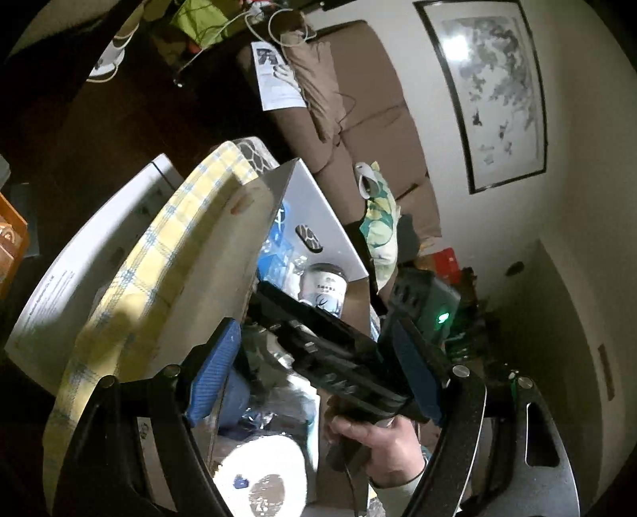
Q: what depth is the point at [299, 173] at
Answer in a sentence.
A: The point at [299, 173] is at a depth of 0.299 m.
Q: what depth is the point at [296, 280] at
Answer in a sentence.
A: The point at [296, 280] is at a depth of 0.383 m.
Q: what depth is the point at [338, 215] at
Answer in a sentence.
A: The point at [338, 215] is at a depth of 1.113 m.
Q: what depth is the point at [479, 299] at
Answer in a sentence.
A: The point at [479, 299] is at a depth of 3.142 m.
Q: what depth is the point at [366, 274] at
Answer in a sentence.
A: The point at [366, 274] is at a depth of 0.434 m.
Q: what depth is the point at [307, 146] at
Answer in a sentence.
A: The point at [307, 146] is at a depth of 0.889 m.
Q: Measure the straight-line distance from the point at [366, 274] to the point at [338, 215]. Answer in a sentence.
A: The point at [338, 215] lies at a distance from the point at [366, 274] of about 0.715 m.
